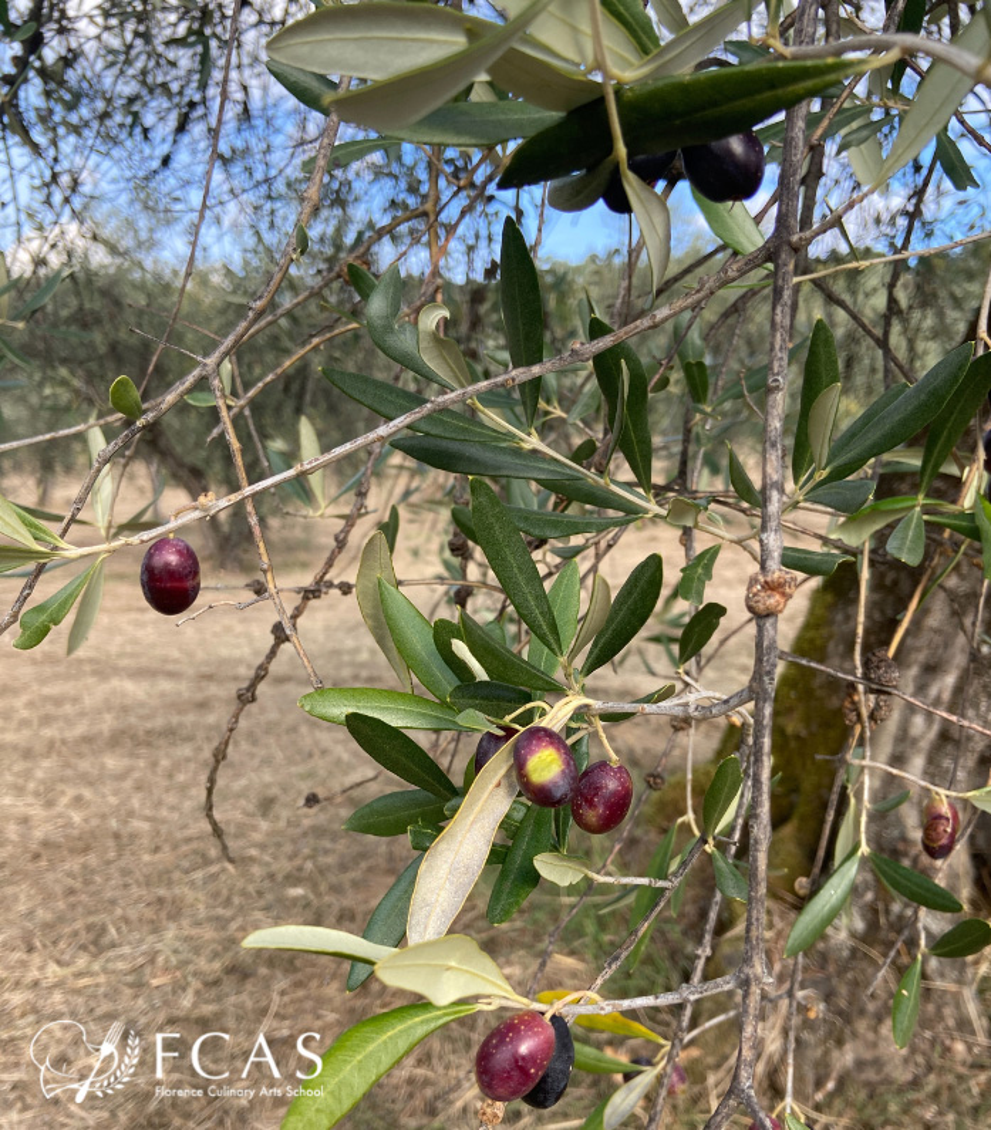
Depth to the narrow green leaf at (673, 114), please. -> 0.175m
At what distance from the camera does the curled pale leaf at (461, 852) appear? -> 0.203m
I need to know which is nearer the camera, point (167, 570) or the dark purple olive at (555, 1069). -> the dark purple olive at (555, 1069)
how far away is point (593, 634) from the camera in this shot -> 0.254m
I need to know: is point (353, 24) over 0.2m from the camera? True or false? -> false
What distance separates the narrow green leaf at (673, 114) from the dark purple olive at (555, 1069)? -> 0.213m
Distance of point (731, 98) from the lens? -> 0.169m
